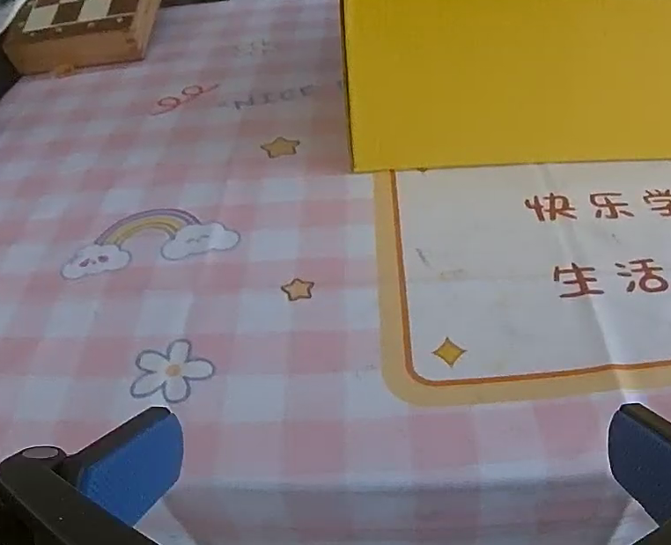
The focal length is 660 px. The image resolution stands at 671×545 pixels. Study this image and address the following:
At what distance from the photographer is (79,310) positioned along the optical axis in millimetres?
331

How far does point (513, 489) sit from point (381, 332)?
0.10m

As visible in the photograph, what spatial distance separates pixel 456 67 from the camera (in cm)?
35.4

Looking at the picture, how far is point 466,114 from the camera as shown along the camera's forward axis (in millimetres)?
374

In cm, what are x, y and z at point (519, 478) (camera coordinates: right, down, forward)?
(7.0, 8.1, 23.9)

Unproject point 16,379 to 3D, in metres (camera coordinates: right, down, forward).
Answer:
(-0.159, 0.053, 0.296)

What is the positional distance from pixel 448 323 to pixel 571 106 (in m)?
0.17

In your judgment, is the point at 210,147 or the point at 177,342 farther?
the point at 210,147

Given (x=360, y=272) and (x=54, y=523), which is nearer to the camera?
(x=54, y=523)

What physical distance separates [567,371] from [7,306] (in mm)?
294

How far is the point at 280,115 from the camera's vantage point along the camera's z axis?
46.9cm

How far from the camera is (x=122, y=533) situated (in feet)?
0.24

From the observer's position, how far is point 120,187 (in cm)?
41.5

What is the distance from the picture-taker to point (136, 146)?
1.494 feet

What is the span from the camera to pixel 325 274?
33.8cm

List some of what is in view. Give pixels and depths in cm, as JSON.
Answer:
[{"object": "counter", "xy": [44, 209], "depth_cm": 40.4}, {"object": "yellow cardboard box", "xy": [533, 77], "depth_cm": 35.7}]

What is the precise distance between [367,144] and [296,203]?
2.20 inches

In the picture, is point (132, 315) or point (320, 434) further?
point (132, 315)
